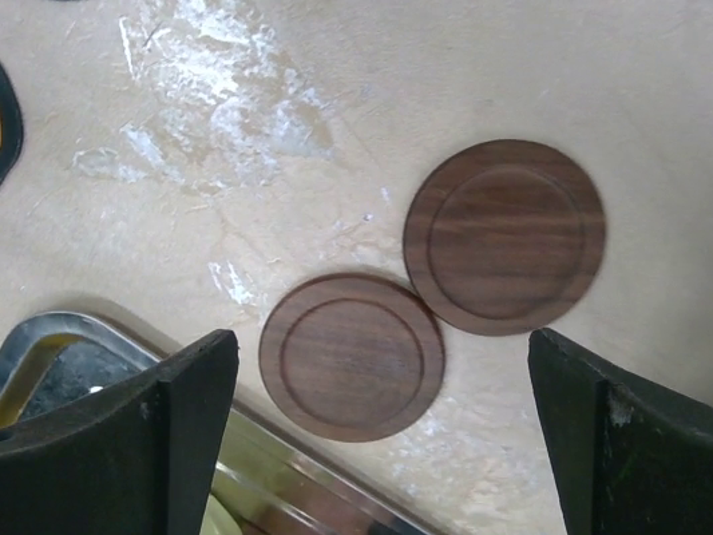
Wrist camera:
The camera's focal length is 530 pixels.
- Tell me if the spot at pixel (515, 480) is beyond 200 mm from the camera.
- yes
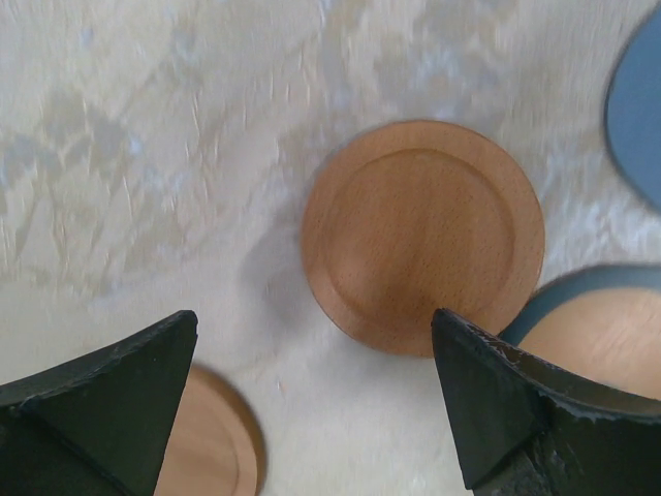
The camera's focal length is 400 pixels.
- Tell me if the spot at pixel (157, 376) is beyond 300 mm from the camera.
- no
